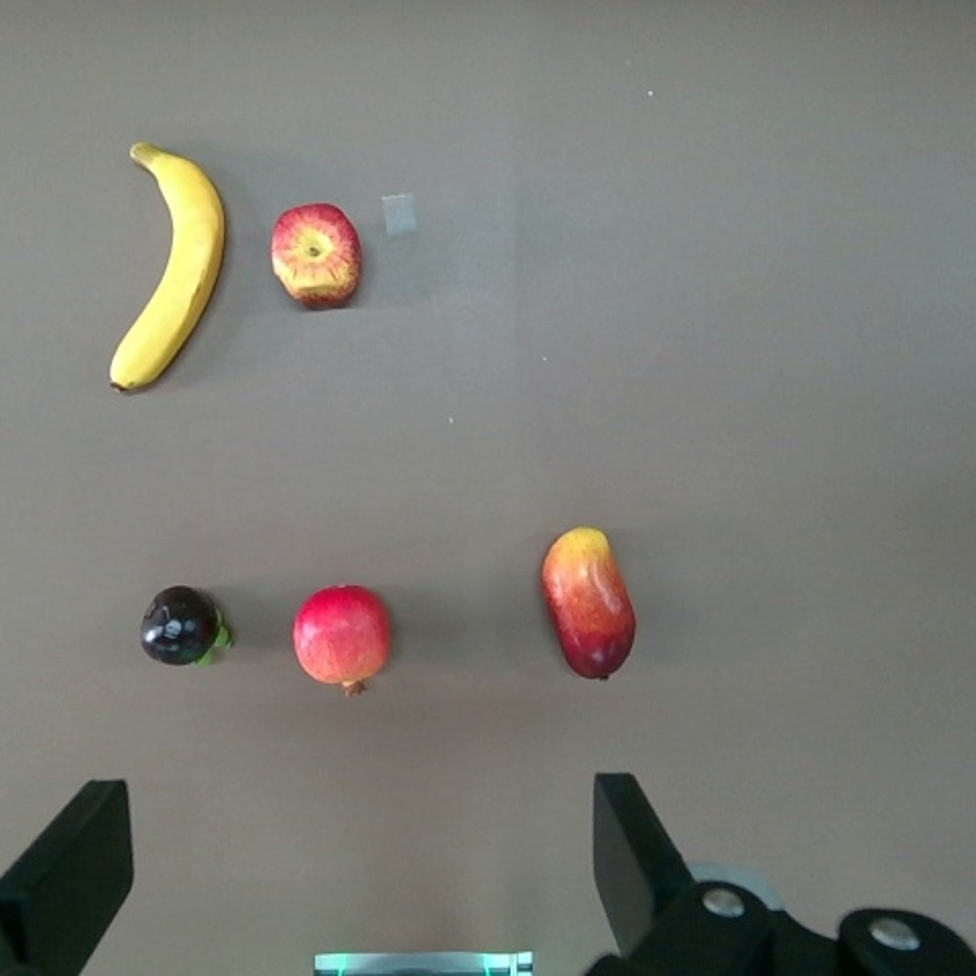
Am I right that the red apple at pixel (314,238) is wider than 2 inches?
yes
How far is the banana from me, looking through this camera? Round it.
24 inches
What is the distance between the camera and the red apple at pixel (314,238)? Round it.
22 inches
